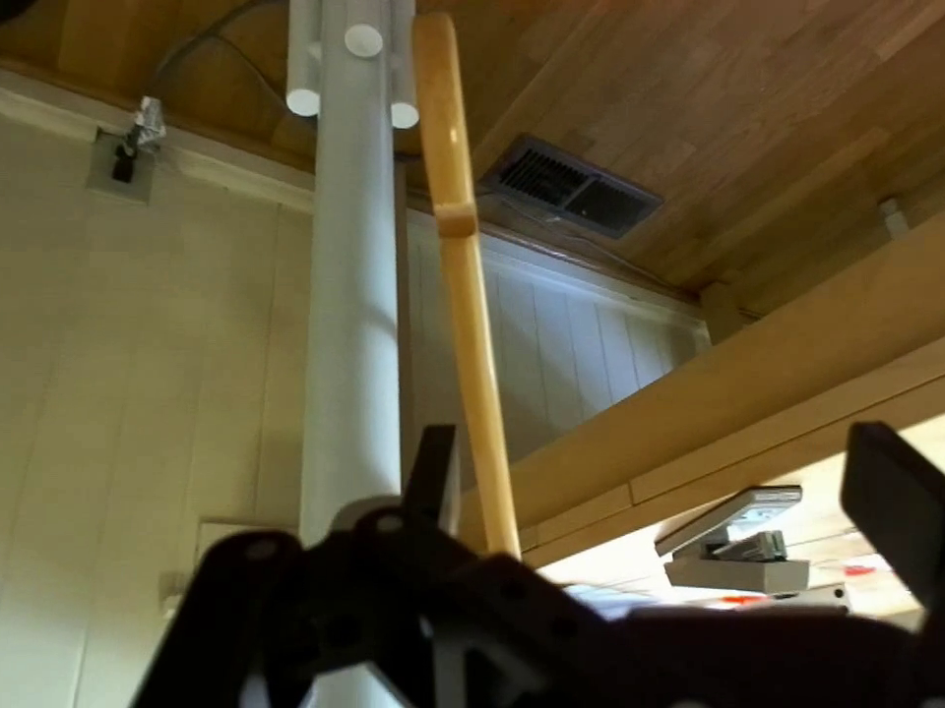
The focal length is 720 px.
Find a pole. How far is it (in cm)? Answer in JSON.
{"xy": [350, 473], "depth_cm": 26.7}
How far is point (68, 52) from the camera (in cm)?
92.4
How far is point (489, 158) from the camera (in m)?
1.181
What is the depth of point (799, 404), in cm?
41.4
